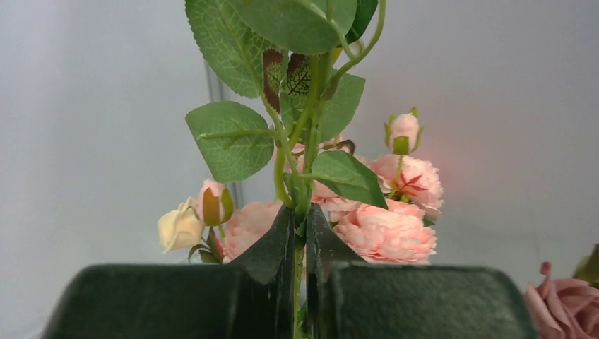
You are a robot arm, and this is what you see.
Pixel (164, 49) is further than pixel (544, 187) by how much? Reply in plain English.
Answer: The extra depth of pixel (164, 49) over pixel (544, 187) is 0.287 metres.
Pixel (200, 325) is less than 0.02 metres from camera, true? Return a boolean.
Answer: False
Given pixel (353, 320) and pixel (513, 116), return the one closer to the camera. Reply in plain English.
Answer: Of the two, pixel (353, 320) and pixel (513, 116), the one nearest the camera is pixel (353, 320).
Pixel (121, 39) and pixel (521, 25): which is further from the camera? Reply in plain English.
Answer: Comparing pixel (121, 39) with pixel (521, 25), the object at greater depth is pixel (121, 39).
